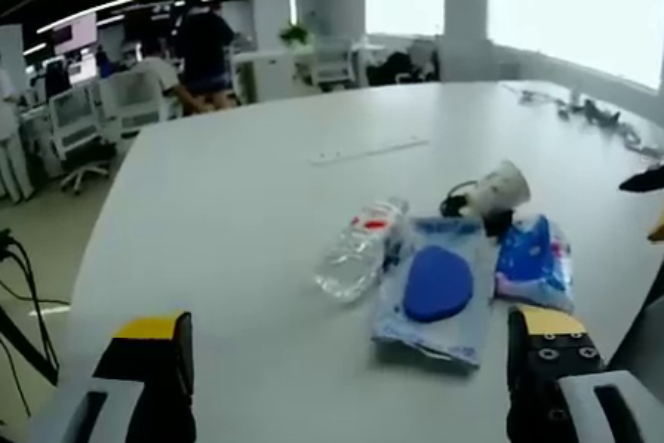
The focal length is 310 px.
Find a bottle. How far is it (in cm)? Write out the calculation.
Position in the image: (350, 267)
Edge pixels: (344, 229), (384, 262)
Size in the image = sqrt((384 - 344)^2 + (262 - 229)^2) = 52 px
Real size ≈ 6.0 cm
Depth = focal length * real size / size in the image = 310 * 6.0 / 52 = 35.8 cm
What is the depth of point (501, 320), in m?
0.275
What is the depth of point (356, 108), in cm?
98.1
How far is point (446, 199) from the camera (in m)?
0.487
